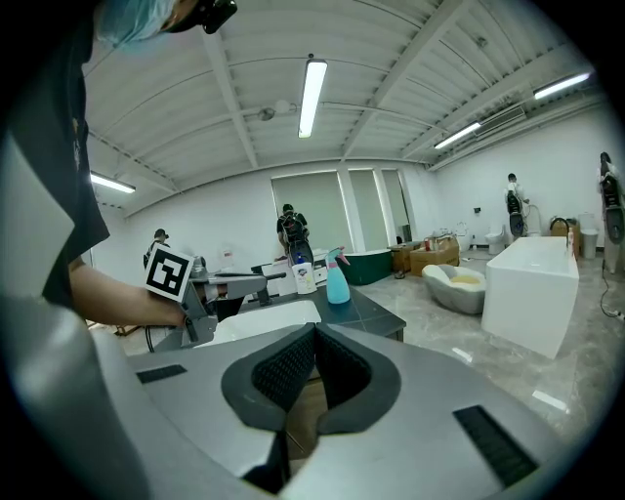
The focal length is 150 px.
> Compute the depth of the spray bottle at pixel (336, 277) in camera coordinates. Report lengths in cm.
51.2
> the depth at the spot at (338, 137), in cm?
249.9
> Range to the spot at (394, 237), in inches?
135.2
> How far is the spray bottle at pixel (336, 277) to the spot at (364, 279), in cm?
239.3
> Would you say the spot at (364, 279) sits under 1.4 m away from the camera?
nope
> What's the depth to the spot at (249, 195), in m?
2.855
